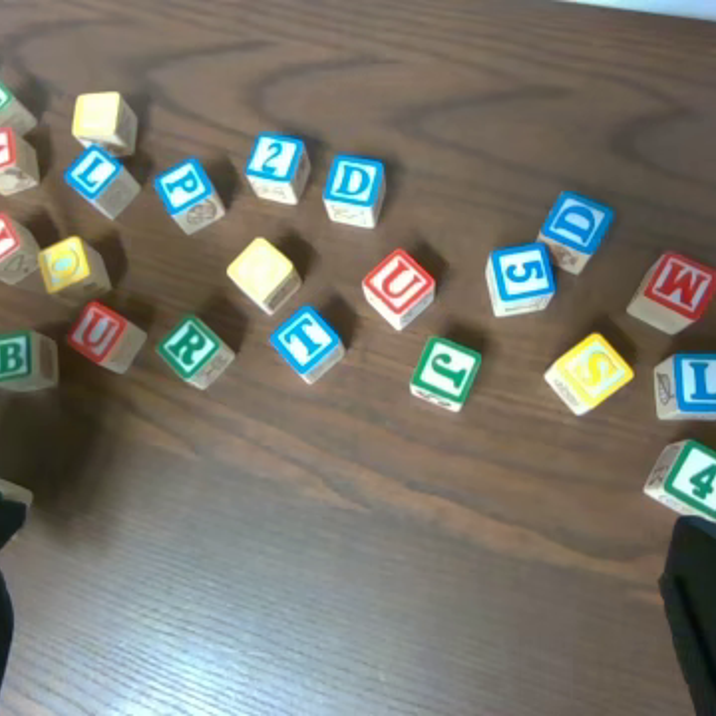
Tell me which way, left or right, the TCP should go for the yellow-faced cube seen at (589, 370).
Right
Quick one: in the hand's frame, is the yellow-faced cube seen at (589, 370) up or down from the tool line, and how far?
Down: 0.075 metres
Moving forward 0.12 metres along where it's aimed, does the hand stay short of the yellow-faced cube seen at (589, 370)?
Yes
